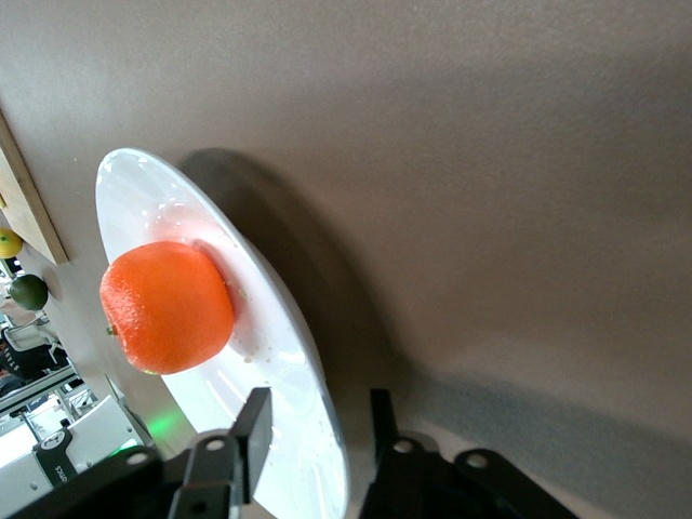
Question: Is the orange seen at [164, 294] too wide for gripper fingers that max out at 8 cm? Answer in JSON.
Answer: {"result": false}

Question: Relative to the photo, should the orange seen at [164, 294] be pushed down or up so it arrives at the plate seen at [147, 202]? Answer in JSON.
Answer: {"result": "up"}

